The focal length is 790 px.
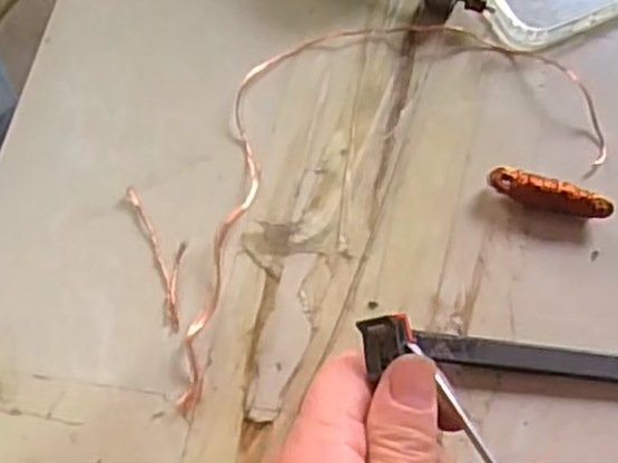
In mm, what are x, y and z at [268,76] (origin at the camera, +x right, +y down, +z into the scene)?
(-19, -73, 371)

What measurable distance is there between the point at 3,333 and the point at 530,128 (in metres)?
0.245

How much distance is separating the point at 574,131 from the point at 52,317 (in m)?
0.242

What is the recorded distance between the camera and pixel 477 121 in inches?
14.08

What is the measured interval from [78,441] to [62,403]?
17mm

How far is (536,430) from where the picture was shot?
309 mm

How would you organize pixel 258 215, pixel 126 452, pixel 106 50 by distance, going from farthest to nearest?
pixel 106 50 → pixel 258 215 → pixel 126 452

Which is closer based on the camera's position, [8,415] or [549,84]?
[8,415]

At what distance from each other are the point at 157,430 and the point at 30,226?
107 mm

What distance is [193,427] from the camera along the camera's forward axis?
31.2 cm

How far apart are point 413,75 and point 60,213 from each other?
172mm

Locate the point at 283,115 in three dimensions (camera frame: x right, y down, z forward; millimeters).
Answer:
(-12, -54, 364)

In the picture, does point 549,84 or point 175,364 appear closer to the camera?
point 175,364

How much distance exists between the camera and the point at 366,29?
1.247 feet

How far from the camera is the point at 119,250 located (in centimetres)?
34.1

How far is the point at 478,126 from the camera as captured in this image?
357mm

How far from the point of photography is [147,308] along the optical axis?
33.1 cm

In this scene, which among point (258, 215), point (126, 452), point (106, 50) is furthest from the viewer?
point (106, 50)

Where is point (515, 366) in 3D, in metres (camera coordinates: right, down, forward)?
(0.083, 0.055, 0.315)

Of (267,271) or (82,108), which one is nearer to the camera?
(267,271)

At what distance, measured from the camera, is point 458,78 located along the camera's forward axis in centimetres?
36.8

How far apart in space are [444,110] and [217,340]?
14.6cm

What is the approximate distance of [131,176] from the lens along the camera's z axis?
13.94 inches
